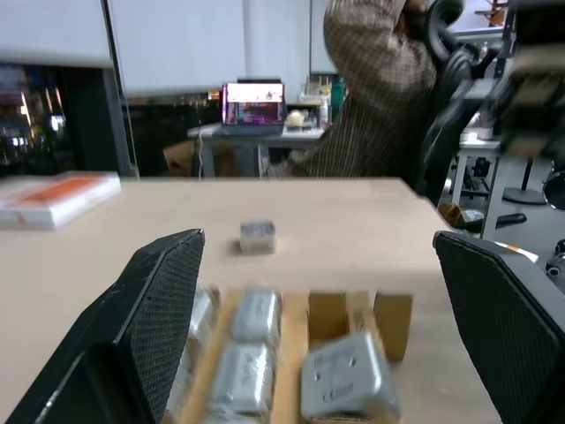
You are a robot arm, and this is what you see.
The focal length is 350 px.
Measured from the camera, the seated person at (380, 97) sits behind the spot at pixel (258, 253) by 0.41 m.
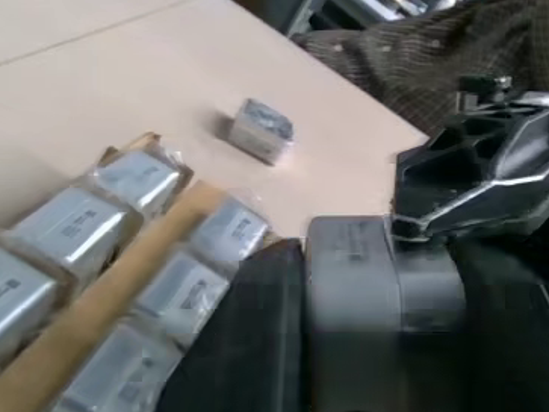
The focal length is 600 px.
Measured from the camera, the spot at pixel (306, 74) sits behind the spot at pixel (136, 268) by 0.42 m.
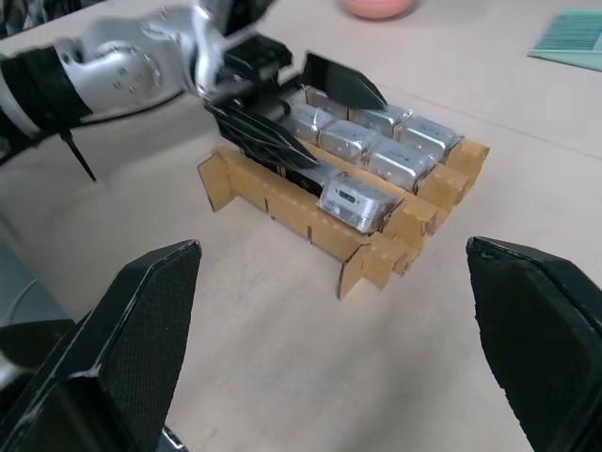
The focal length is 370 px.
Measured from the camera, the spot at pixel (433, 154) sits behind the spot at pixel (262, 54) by 0.04 m.
